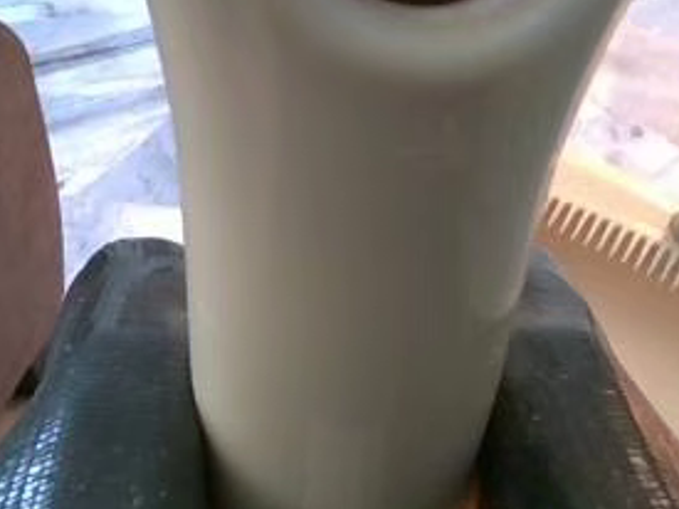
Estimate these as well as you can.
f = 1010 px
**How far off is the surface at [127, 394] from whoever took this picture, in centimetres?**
Approximately 6.4 cm.

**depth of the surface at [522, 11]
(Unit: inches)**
Looks like 2.8 in.

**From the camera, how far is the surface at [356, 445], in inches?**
The depth is 2.5 in.

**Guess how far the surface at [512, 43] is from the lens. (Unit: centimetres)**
The camera is 7.0 cm from the surface at [512, 43].

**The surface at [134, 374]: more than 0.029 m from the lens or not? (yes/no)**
Yes

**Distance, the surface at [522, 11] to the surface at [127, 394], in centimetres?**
Looks like 3.8 cm.

